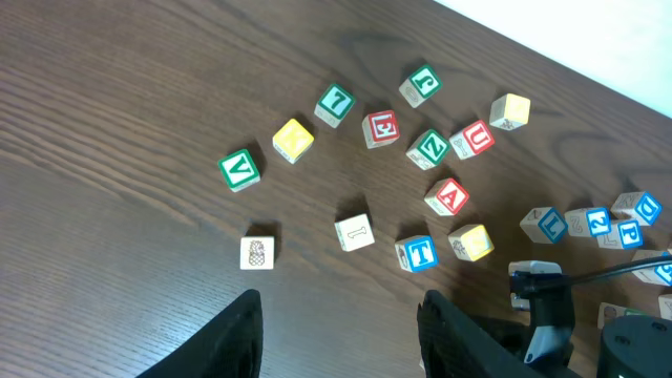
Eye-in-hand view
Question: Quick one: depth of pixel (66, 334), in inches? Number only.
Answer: 12.2

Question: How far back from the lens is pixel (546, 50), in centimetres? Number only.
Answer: 43.1

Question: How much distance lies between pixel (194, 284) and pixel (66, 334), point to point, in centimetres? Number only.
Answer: 11.8

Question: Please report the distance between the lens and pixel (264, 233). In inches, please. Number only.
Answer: 13.8

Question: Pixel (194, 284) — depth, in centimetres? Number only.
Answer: 33.4

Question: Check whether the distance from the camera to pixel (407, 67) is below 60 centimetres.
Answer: yes

